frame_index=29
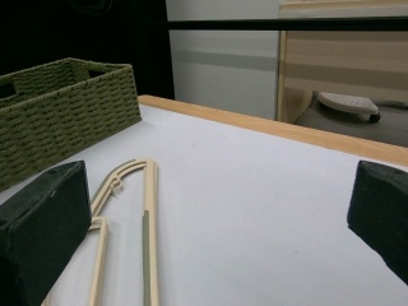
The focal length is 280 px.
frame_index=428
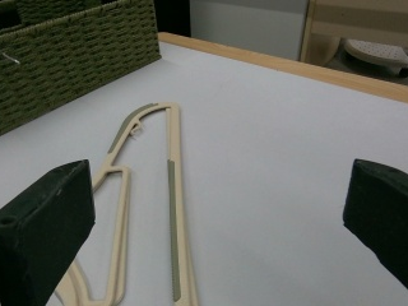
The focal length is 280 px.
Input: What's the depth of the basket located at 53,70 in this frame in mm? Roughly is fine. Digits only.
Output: 403
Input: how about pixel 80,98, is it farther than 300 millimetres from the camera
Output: yes
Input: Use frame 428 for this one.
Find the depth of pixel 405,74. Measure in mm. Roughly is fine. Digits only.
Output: 1620
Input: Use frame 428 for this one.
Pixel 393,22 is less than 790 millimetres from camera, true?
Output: no
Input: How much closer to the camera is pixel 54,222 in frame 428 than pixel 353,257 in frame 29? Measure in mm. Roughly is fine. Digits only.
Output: 211
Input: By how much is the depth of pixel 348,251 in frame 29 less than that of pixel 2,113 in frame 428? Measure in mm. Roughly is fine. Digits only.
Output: 88
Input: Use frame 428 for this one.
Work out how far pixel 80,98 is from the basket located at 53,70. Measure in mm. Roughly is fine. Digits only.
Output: 60
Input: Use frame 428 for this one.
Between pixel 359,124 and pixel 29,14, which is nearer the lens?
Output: pixel 359,124
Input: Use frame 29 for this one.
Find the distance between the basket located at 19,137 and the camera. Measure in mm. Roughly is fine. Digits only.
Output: 422
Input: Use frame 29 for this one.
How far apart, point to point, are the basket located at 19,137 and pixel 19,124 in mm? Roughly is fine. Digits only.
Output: 21
